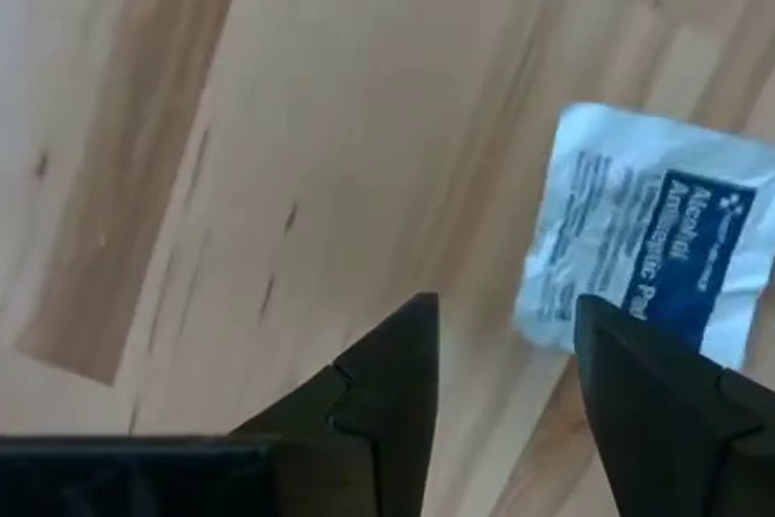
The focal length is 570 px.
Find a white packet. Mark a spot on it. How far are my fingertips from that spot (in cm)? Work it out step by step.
Where the fingertips would meet: pixel (509, 325), depth: about 11.0 cm
White packet: pixel (662, 240), depth: about 11.7 cm
Forward = object depth - fingertip depth = 11.7 - 11.0 = 0.7 cm
Right of the fingertips: about 3.3 cm
Down from the fingertips: about -1.6 cm
Distance = sqrt(forward^2 + right^2 + down^2) = sqrt(0.7^2 + 3.3^2 + (-1.6)^2) = 3.7 cm
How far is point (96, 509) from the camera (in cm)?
3.5
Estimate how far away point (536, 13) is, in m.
0.107
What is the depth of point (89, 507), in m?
0.035
